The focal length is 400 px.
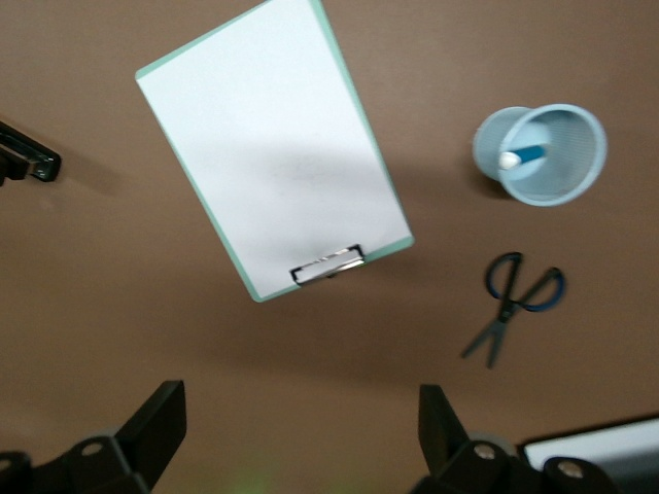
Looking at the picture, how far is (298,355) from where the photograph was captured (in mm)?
552

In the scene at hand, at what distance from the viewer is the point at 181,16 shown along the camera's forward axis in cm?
42.7

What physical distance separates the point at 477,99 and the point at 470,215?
0.130 meters

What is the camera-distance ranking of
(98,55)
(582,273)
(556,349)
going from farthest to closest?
(556,349), (582,273), (98,55)

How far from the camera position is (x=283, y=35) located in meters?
0.424

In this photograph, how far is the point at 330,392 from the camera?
56.7 cm

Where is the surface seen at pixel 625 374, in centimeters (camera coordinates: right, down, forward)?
(38.8, 16.6, 52.1)

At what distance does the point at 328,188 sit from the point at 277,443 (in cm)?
39.9

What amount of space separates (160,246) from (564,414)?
595 mm

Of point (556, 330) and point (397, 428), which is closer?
point (556, 330)

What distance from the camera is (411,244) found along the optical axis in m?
0.488

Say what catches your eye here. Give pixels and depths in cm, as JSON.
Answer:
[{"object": "marker", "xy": [523, 157], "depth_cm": 36.8}, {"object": "scissors", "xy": [506, 310], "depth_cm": 50.3}]

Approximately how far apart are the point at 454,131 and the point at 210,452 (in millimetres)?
586

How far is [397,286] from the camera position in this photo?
0.508 metres

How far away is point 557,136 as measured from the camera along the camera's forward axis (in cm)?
40.9

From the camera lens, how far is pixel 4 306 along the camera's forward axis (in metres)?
0.563

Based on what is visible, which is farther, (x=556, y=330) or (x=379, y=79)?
(x=556, y=330)

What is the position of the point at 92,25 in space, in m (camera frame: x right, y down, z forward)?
(-0.266, -0.248, 0.437)
